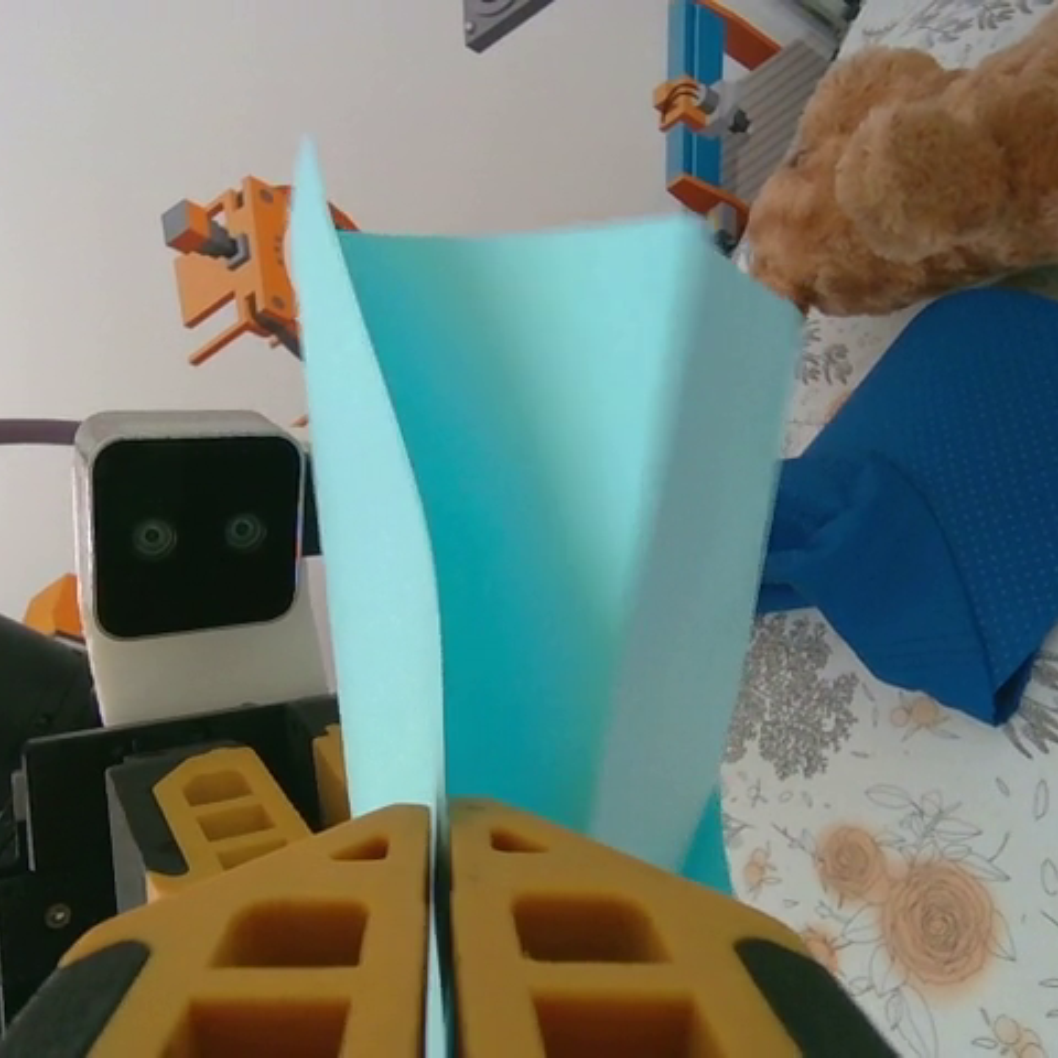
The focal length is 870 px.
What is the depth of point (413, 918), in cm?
6.8
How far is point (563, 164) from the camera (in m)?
0.641
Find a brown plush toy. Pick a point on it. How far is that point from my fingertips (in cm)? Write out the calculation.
Where the fingertips would meet: pixel (439, 844), depth ≈ 9.4 cm
Brown plush toy: pixel (929, 181), depth ≈ 28.5 cm
Ahead = object depth - fingertip depth = 28.5 - 9.4 = 19.1 cm
Right of the fingertips ≈ 16.3 cm
Down from the fingertips ≈ -14.8 cm
Total distance = √(ahead² + right² + down²) = √(19.1² + 16.3² + (-14.8)²) = 29.1 cm
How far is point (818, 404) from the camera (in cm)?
46.6
